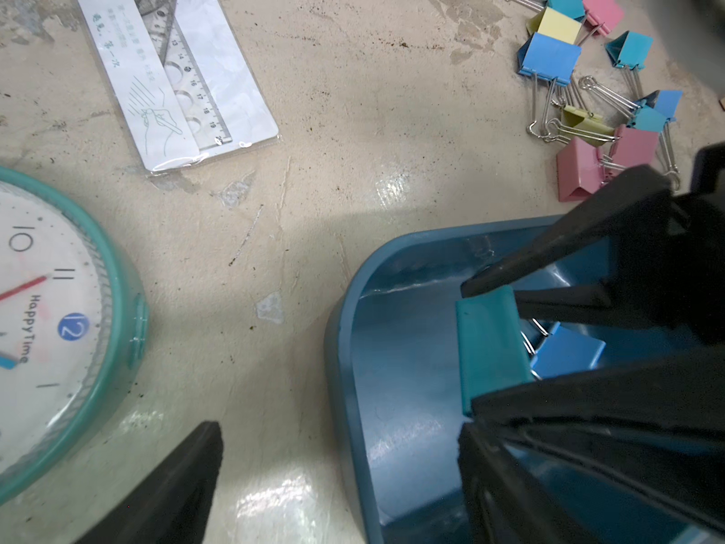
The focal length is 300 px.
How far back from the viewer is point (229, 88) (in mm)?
180

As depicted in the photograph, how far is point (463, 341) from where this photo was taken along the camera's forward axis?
134 millimetres

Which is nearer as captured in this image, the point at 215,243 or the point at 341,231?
the point at 215,243

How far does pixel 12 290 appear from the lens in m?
0.107

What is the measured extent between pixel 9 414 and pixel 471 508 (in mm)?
153

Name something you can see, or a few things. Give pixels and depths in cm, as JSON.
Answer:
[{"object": "teal binder clip", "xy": [487, 348], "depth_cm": 12.8}]

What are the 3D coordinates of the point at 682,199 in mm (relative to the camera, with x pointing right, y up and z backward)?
(115, 24, -114)

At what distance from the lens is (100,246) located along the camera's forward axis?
0.124 metres

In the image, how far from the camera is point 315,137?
203 millimetres

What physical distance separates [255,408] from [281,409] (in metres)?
0.013

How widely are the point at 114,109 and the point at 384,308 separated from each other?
187mm

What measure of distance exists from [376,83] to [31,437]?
0.859ft

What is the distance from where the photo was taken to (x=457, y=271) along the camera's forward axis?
22.0cm

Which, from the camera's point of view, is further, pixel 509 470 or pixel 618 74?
pixel 618 74

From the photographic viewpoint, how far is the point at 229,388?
0.154 metres

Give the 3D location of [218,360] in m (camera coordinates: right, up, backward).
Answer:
(-0.075, -0.042, -0.155)

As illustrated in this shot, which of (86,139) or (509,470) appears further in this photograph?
(86,139)

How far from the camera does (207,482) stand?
85 millimetres
